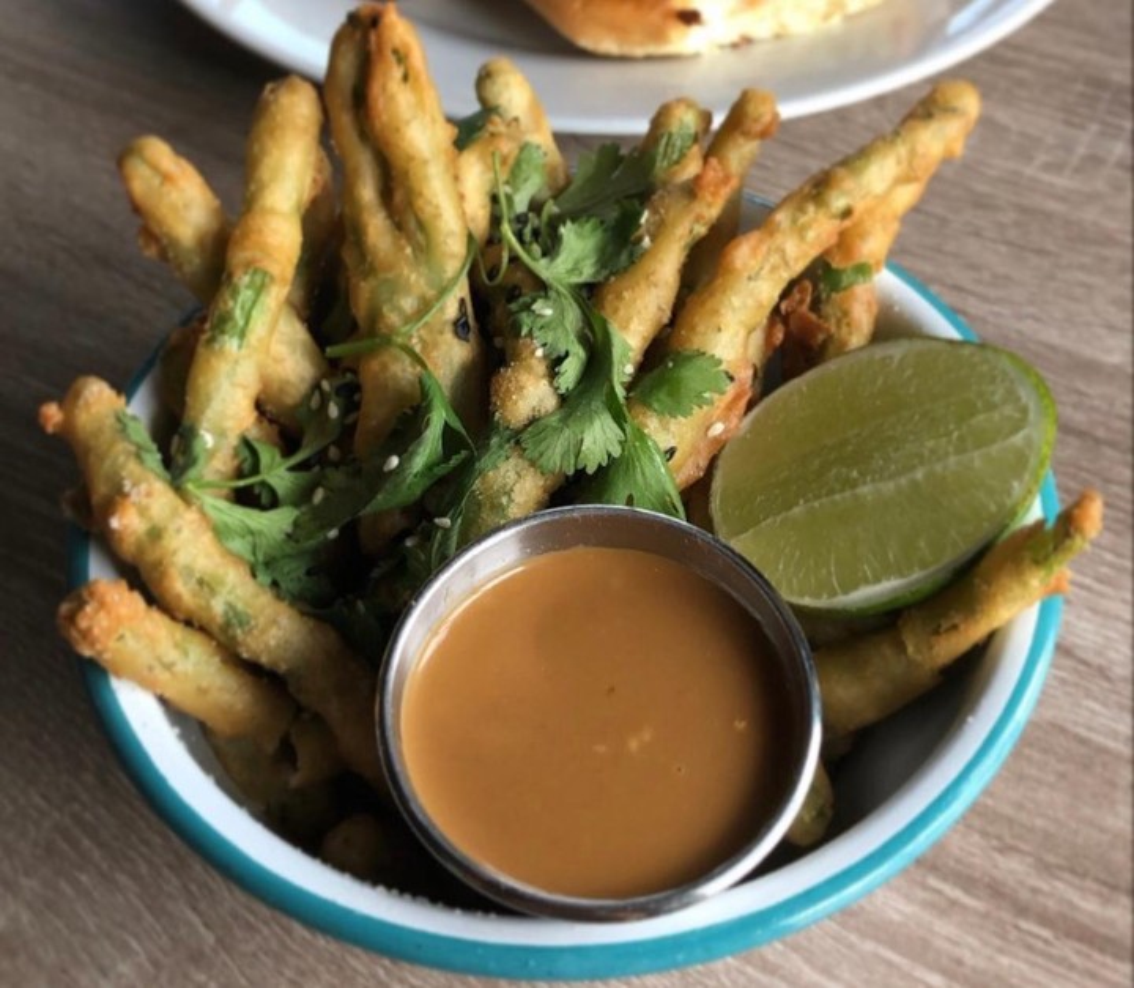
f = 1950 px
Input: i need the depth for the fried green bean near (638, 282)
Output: 30.5 cm.
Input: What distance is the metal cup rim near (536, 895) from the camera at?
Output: 25.6 cm.
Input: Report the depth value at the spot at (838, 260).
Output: 31.6 cm.
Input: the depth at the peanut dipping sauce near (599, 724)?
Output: 27.2 cm.
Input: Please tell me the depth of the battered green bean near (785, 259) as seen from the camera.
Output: 30.3 cm.
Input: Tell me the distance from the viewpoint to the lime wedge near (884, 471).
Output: 29.7 cm.
